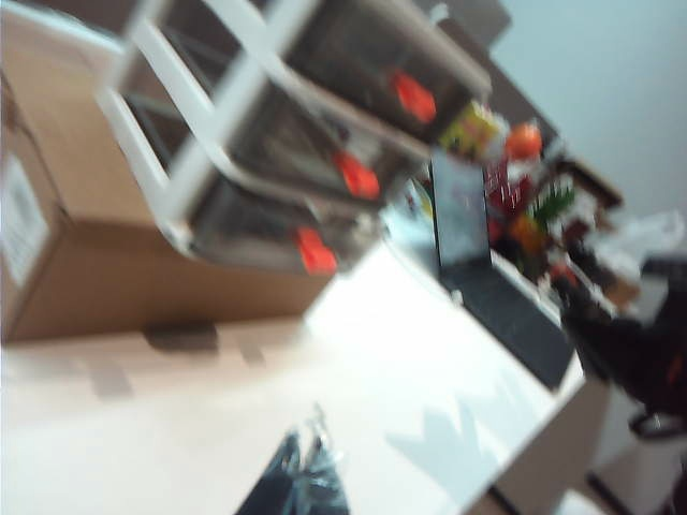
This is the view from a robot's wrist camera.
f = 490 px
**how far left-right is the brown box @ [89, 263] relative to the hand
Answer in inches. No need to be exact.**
Maybe 5 inches left.

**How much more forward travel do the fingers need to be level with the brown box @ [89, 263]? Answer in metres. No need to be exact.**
0.14 metres forward.

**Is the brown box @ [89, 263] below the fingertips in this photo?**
No.

